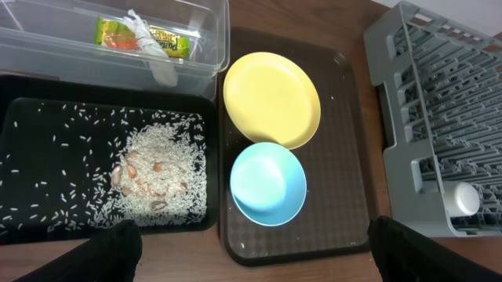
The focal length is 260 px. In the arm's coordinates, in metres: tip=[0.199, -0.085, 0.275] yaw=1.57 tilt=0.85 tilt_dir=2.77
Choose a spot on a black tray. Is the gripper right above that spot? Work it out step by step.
Black tray: at (35, 157)
Where the gripper would land: (170, 226)
Offset right in the image ≈ -0.167 m
Offset up in the image ≈ 0.077 m
Image right, in the arm's axes = (cos(yaw), sin(yaw)) = (cos(1.57), sin(1.57)) = (0.001, 1.000)
Image up, in the arm's axes = (-sin(yaw), cos(yaw)) = (-1.000, 0.001)
Move = offset right · image right + offset up · image up = -0.167 · (0.001, 1.000) + 0.077 · (-1.000, 0.001) = (-0.077, -0.167) m
New position = tip + move = (0.199, -0.085) + (-0.077, -0.167) = (0.122, -0.252) m
Length of the move = √((-0.077)² + (-0.167)²) = 0.184 m
Lined up (within 0.02 m)? 0.184 ≥ 0.02, so no
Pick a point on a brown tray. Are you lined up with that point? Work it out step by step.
Brown tray: at (325, 232)
Where the gripper would land: (170, 226)
Offset right in the image ≈ 0.250 m
Offset up in the image ≈ -0.007 m
Image right, in the arm's axes = (cos(yaw), sin(yaw)) = (cos(1.57), sin(1.57)) = (0.001, 1.000)
Image up, in the arm's axes = (-sin(yaw), cos(yaw)) = (-1.000, 0.001)
Move = offset right · image right + offset up · image up = 0.250 · (0.001, 1.000) + (-0.007) · (-1.000, 0.001) = (0.007, 0.250) m
New position = tip + move = (0.199, -0.085) + (0.007, 0.250) = (0.206, 0.165) m
Length of the move = √(0.007² + 0.250²) = 0.250 m
Lined up (within 0.02 m)? 0.250 ≥ 0.02, so no
